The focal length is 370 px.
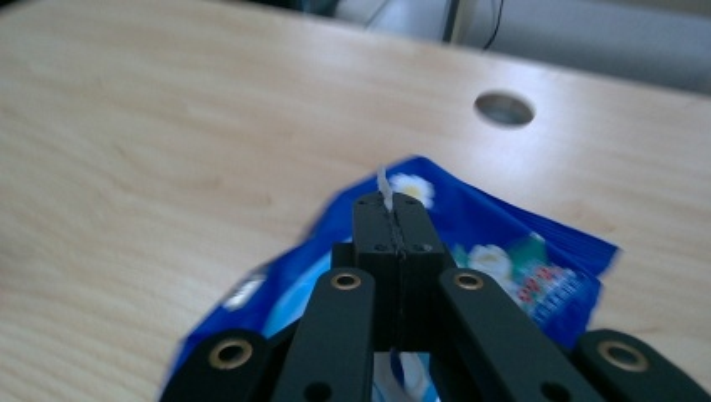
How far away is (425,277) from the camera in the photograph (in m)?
0.077

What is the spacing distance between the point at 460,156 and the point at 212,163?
0.183 meters

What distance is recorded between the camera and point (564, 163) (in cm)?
26.9

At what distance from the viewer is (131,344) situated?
0.185 metres

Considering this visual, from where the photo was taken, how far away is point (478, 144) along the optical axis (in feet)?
0.920

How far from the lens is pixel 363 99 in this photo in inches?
12.43

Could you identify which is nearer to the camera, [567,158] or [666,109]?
[567,158]

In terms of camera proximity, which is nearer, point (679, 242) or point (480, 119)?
point (679, 242)

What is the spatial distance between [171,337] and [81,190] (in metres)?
0.136

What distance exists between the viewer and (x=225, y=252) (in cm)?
21.9

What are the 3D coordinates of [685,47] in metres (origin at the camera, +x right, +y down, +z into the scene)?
(1.081, -0.501, 1.186)

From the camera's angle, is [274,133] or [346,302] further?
[274,133]

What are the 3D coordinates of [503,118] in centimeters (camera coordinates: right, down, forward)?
(12.5, -6.9, 30.2)

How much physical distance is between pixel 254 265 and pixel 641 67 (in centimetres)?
156.6

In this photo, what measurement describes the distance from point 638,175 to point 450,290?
27.3 cm

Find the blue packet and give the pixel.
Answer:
(505, 243)

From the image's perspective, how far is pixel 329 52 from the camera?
364mm

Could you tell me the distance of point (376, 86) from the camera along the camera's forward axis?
1.075 feet
